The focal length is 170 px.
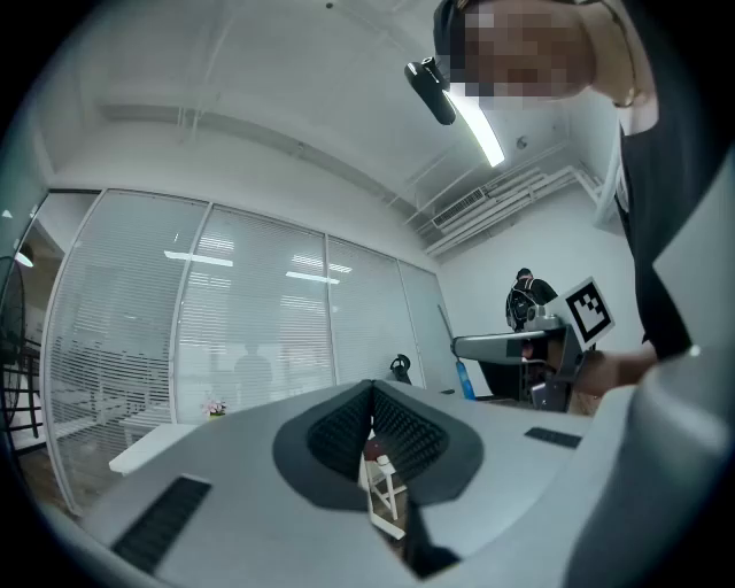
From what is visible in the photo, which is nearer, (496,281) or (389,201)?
(496,281)

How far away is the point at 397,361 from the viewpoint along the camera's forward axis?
149.1 cm

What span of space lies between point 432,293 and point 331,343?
186.6 centimetres

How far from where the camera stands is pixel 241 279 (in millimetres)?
1038

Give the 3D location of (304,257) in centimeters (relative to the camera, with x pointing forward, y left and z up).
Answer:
(142.5, 54.6, 30.6)

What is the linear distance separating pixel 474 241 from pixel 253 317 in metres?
3.261

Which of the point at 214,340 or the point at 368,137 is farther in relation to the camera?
the point at 368,137

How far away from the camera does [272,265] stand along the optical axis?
1222mm

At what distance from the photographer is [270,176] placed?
1.410 meters

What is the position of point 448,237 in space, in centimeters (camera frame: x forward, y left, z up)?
(254.9, -127.7, 89.8)

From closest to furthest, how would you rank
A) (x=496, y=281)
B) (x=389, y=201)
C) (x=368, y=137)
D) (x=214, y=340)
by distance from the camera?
1. (x=214, y=340)
2. (x=368, y=137)
3. (x=496, y=281)
4. (x=389, y=201)

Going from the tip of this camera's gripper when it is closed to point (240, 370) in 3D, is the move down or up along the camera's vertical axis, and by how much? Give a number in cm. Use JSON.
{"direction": "down", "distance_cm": 41.6}

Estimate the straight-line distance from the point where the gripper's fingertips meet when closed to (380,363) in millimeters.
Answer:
1551

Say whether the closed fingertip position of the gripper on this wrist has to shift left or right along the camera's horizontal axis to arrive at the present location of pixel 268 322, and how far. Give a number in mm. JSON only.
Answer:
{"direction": "left", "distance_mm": 689}

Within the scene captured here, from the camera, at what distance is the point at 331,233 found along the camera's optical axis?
1665mm

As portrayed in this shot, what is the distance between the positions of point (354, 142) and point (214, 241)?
181.6 centimetres

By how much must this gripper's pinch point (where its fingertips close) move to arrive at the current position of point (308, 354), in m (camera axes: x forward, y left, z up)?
(1.065, 0.441, -0.388)

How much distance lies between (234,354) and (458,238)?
306.4cm

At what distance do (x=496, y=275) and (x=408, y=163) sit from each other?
6.865 feet

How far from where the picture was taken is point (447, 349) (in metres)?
2.348

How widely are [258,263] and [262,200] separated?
62.4 cm

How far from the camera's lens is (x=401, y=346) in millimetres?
1783

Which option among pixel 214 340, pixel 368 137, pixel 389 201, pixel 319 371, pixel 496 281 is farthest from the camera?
pixel 389 201

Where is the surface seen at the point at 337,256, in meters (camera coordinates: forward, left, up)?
(1.644, 0.304, 0.356)

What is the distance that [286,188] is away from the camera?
1492 millimetres

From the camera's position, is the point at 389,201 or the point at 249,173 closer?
the point at 249,173

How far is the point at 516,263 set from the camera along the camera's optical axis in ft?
7.025
